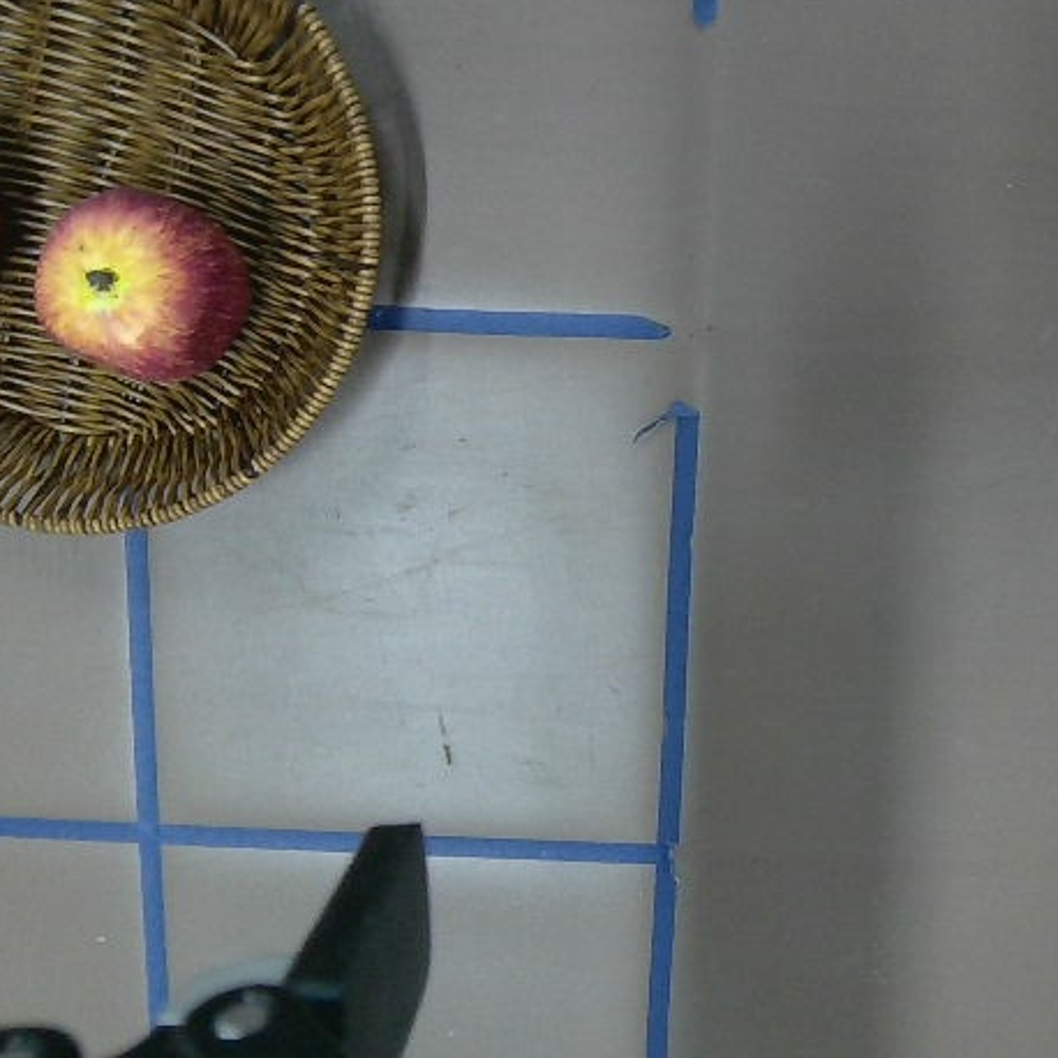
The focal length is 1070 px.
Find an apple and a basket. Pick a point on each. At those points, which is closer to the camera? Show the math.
Apple: pixel (142, 282), depth ≈ 37.3 cm
Basket: pixel (246, 88), depth ≈ 42.6 cm
Depths: 37.3 < 42.6
Closer to the camera: apple
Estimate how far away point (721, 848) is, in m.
0.48
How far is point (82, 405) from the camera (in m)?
0.45
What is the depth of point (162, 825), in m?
0.48
